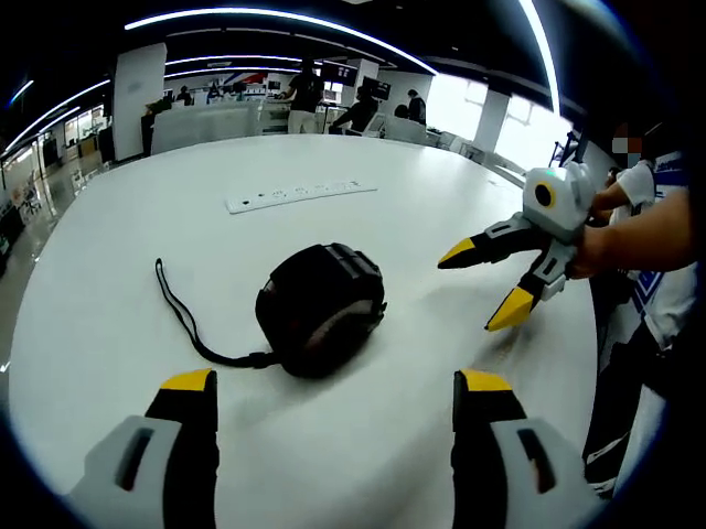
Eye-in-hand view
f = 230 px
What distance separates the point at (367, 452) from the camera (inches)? Depth: 4.7in.
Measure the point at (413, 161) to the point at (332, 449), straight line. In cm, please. About 88.5cm.
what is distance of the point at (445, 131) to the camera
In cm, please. Estimated at 453.5cm.
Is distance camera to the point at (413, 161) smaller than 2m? yes
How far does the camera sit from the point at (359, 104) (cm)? Around 258.1cm.
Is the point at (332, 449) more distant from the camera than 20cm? no
